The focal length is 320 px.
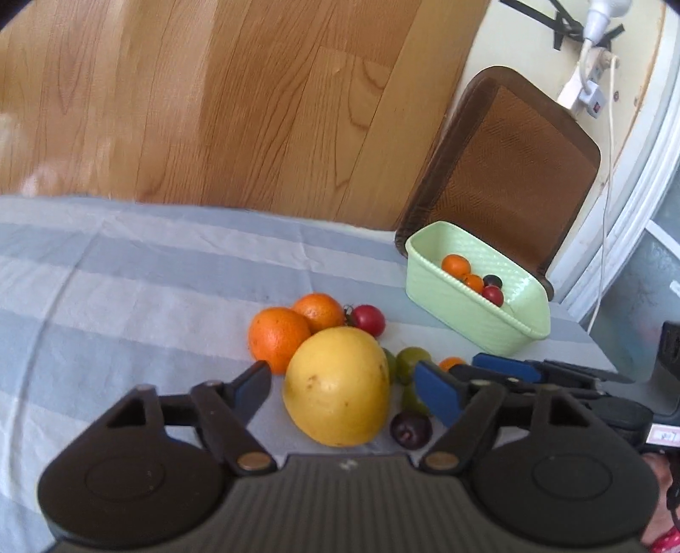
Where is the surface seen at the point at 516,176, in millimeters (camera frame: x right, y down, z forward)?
(256, -175, 410)

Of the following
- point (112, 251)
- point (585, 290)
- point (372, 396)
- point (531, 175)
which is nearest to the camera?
point (372, 396)

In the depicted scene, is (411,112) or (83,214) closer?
(83,214)

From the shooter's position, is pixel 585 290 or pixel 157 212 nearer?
pixel 157 212

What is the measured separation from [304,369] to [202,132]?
1.004 ft

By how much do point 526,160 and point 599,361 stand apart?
0.335m

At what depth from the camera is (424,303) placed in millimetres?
311

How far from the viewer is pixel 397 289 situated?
330mm

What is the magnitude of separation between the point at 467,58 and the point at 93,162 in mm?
484

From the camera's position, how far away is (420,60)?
293mm

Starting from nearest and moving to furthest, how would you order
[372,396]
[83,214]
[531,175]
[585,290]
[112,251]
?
[372,396] < [112,251] < [83,214] < [531,175] < [585,290]

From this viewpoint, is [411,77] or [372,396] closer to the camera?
[372,396]

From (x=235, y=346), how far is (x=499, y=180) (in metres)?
0.417

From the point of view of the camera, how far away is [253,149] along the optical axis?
0.331 meters

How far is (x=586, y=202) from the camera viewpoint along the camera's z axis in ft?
1.636

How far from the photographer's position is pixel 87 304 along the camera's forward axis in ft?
0.544

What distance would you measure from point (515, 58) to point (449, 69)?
11.7 cm

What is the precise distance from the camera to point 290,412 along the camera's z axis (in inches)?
5.68

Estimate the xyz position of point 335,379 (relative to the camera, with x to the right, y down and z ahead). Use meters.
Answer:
(-0.005, 0.038, 0.133)

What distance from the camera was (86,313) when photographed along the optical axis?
0.160m

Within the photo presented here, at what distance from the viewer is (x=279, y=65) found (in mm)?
274

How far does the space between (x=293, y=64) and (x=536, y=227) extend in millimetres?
475

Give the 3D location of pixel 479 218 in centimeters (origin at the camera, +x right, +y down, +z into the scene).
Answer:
(20.2, -11.3, 44.8)
